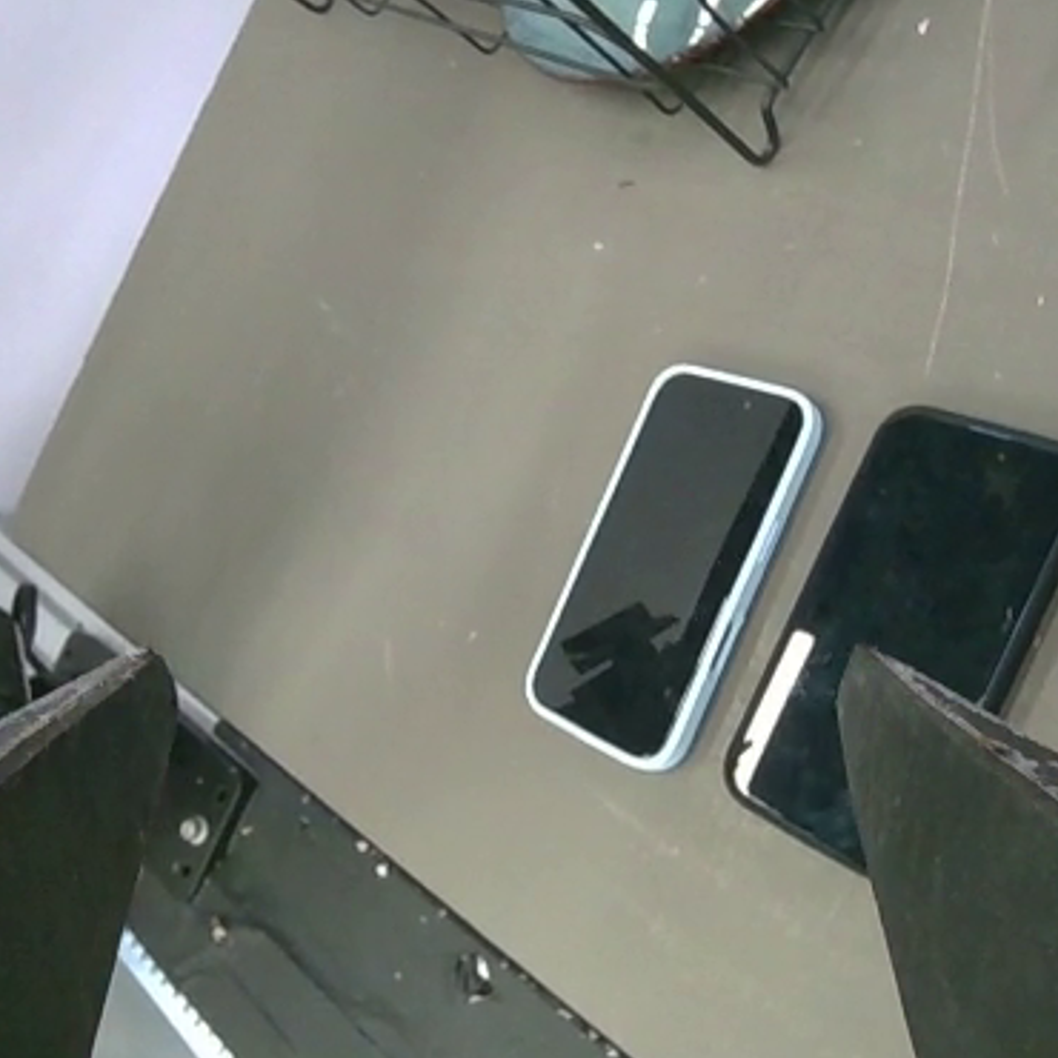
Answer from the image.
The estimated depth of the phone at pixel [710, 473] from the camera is 0.429 m.
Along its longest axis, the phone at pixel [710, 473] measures 0.152 m.
